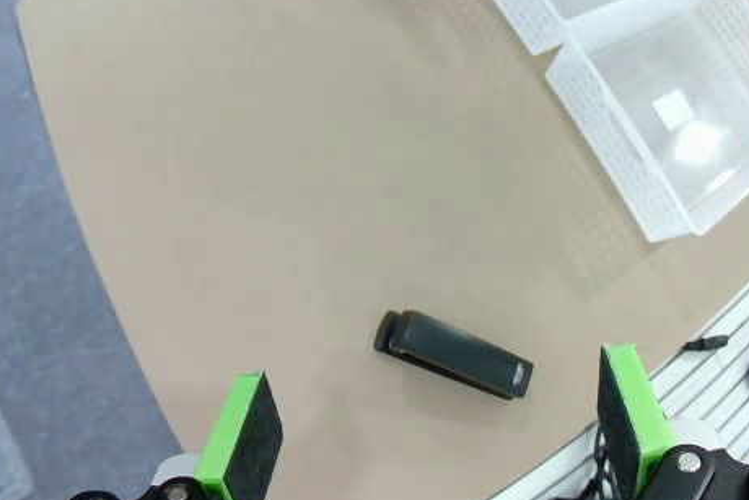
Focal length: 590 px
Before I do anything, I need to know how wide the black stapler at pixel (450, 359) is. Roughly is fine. 4 centimetres
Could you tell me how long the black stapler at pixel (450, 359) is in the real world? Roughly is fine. 12 centimetres
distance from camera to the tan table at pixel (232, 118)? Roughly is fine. 48 centimetres
